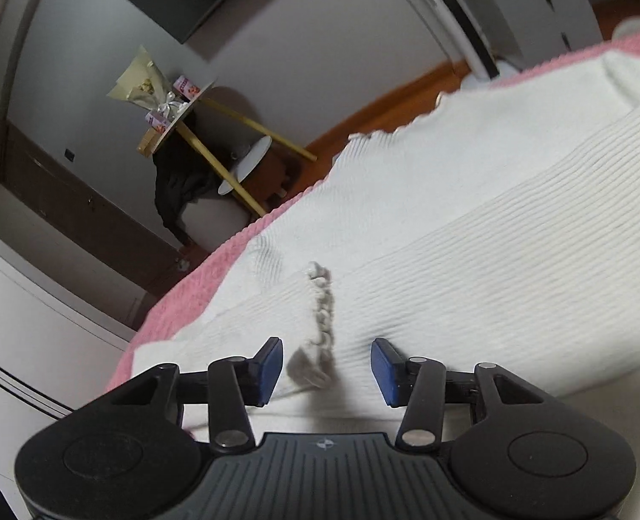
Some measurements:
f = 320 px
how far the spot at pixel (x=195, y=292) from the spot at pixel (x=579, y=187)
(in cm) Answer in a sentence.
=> The spot at pixel (x=195, y=292) and the spot at pixel (x=579, y=187) are 38.8 cm apart.
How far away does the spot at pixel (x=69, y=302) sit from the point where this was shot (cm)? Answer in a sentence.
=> From the viewpoint of this photo, the spot at pixel (x=69, y=302) is 109.2 cm away.
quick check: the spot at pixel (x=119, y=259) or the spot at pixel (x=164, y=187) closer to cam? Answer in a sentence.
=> Depth-wise, of the spot at pixel (x=119, y=259) and the spot at pixel (x=164, y=187), the nearer is the spot at pixel (x=164, y=187).
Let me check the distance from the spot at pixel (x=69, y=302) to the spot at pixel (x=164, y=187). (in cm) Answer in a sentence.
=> The straight-line distance between the spot at pixel (x=69, y=302) and the spot at pixel (x=164, y=187) is 77.2 cm.
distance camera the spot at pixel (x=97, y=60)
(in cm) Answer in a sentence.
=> The z-distance from the camera to the spot at pixel (x=97, y=60) is 119.6 cm.
